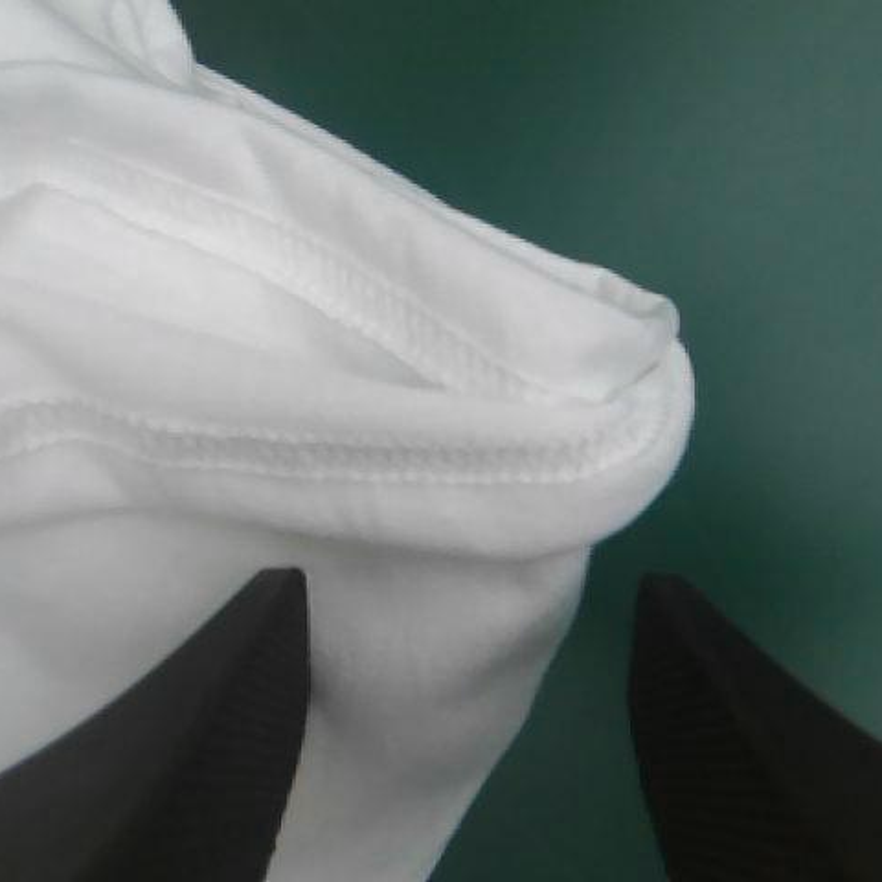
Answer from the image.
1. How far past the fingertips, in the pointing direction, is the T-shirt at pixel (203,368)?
0.6 inches
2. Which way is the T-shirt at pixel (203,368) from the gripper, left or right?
left
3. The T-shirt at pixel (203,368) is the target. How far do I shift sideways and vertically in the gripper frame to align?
1.4 inches left, 1.3 inches up
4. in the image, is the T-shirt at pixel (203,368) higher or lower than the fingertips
higher
